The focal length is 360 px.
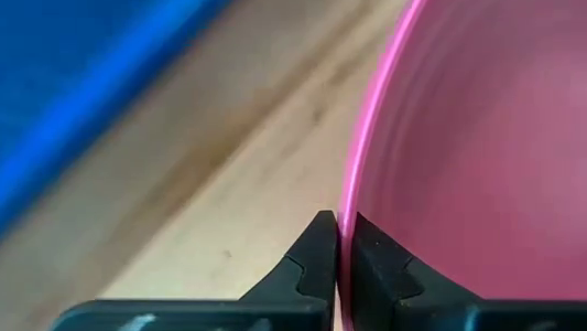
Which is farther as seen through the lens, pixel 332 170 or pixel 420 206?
pixel 332 170

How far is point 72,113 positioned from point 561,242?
205mm

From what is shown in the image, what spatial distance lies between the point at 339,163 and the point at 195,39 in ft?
0.30

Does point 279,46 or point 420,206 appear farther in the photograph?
point 279,46

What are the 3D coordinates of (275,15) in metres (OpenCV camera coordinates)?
(-0.008, -0.070, 0.167)

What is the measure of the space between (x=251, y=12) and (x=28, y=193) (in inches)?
4.78

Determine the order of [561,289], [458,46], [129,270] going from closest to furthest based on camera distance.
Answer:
[458,46]
[561,289]
[129,270]

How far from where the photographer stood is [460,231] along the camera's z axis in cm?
12.8

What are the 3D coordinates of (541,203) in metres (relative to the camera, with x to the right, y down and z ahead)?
(0.098, 0.015, 0.136)

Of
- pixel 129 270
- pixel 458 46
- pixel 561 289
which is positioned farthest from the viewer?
pixel 129 270

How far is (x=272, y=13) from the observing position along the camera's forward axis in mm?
167

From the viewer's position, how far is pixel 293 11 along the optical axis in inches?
6.64

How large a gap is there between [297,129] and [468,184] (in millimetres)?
83

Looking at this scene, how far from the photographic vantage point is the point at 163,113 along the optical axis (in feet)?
0.53

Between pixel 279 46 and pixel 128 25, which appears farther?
pixel 279 46

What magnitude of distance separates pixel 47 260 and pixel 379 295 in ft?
0.51

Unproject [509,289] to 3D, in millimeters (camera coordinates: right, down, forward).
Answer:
(85, 49, 136)

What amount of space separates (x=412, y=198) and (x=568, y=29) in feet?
0.28

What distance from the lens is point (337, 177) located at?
184 mm

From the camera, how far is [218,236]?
0.572 feet

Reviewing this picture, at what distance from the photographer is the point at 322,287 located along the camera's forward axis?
62mm

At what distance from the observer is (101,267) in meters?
0.16

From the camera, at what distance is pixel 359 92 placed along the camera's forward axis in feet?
0.59
